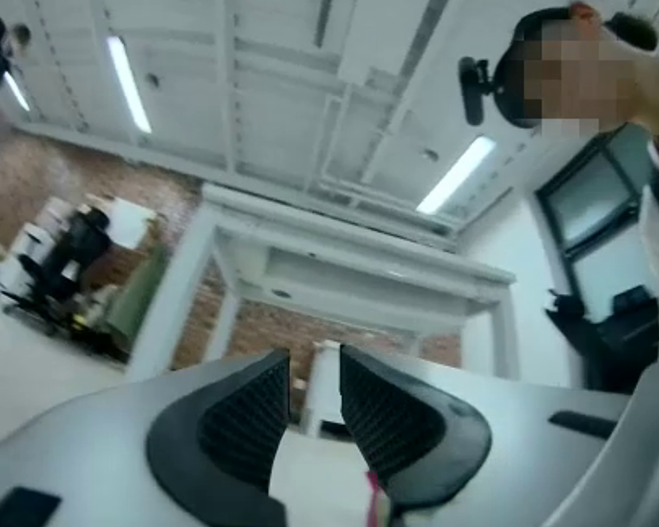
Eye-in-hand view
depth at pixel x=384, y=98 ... 84 in.
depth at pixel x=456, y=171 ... 90 in.
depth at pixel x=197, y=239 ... 18 in.
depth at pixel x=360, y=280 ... 22 in.
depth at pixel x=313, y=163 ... 104 in.
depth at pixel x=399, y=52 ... 58 in.
